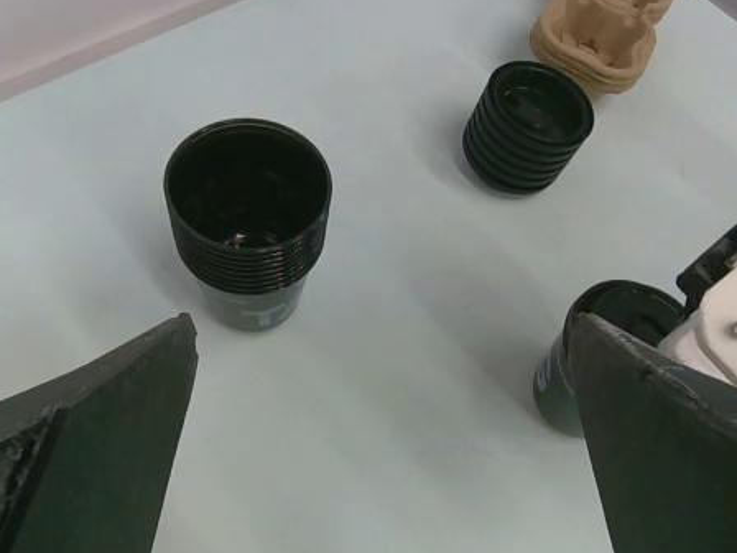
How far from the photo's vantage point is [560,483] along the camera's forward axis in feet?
1.430

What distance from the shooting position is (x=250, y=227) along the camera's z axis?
1.431 ft

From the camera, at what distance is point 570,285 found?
513mm

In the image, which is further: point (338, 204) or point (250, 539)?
point (338, 204)

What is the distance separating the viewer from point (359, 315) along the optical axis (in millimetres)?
475

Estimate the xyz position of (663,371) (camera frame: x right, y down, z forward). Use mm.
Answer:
(50, 16, 107)

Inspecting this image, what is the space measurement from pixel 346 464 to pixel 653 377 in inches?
13.44

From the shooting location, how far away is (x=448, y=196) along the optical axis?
538 mm

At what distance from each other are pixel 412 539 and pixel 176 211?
0.809 feet

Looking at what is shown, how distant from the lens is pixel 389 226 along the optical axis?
1.690ft

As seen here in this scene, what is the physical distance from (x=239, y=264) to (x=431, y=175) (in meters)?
0.250

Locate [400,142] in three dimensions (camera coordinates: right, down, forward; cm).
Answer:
(2.8, -11.7, 55.9)

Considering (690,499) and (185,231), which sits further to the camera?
(185,231)

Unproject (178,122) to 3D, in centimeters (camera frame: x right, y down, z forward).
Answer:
(-15.8, -12.9, 53.7)

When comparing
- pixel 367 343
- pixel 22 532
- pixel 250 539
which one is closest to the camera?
pixel 22 532

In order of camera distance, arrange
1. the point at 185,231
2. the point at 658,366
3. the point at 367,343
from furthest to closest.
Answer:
1. the point at 367,343
2. the point at 185,231
3. the point at 658,366

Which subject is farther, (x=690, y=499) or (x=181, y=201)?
(x=181, y=201)

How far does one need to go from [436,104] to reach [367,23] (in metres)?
0.117

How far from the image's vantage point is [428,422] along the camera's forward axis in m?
0.444

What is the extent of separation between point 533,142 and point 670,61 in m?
0.299

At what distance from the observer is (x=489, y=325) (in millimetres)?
487

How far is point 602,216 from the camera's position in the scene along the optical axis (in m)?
0.551

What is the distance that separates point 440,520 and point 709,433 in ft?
1.168
